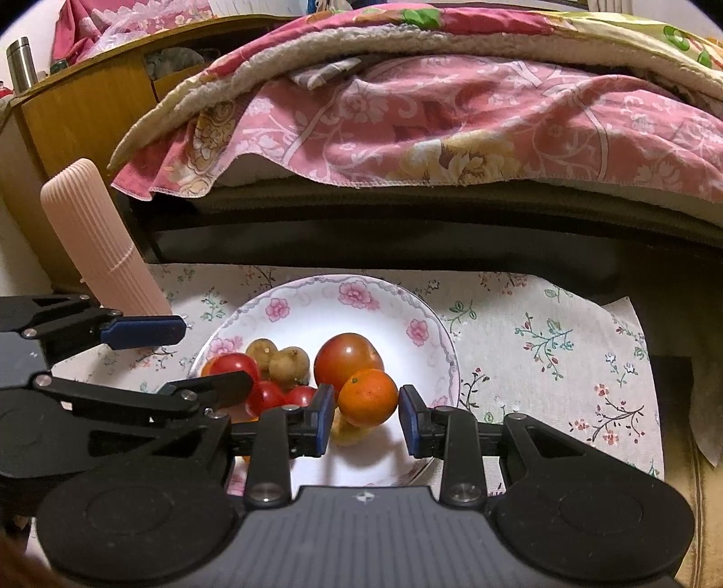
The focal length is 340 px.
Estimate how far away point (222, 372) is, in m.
0.199
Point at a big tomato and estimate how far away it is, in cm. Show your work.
Location: (347, 358)
Endpoints: (314, 377), (373, 345)
Apparent span = sqrt((373 - 314)^2 + (377 - 345)^2) = 67 px
Physical span ≈ 4.0 cm
Distance from the camera = focal length * physical span / apparent span = 340 * 4.0 / 67 = 20.3 cm
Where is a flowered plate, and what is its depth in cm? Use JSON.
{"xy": [362, 290], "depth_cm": 25.1}
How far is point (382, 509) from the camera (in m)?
0.053
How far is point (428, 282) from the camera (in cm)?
27.2
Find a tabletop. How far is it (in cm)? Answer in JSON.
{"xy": [565, 326], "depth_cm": 22.2}
